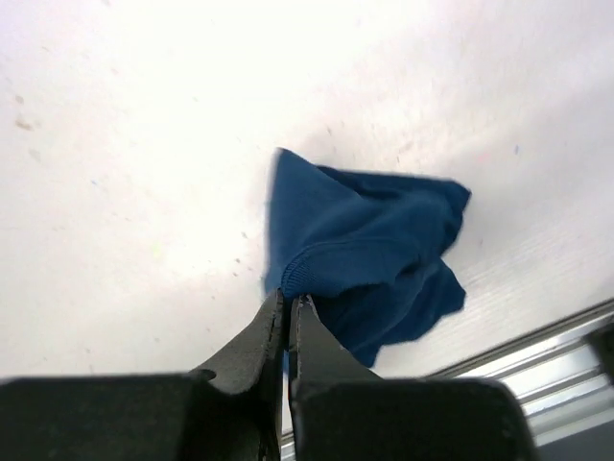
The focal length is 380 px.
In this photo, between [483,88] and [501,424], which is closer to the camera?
[501,424]

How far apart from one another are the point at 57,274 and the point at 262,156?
0.966ft

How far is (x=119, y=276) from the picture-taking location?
435 mm

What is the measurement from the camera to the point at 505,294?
0.357 m

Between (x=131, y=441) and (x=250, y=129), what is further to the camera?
(x=250, y=129)

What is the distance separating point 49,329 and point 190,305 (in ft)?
0.634

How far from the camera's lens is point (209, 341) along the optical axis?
41.3 cm

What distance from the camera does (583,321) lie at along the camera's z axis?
0.344m

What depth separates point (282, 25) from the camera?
400 millimetres

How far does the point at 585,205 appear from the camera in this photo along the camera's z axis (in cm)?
34.5

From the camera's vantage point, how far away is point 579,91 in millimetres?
346

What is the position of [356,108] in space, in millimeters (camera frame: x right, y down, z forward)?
(45, -129, 385)

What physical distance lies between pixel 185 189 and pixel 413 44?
286 mm

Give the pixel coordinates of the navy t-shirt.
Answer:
(376, 252)

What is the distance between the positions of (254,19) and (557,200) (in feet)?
1.189

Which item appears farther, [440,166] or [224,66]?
[224,66]

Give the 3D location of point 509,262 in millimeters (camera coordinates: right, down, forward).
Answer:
(189, 28, 357)

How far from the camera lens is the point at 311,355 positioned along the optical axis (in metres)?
0.085
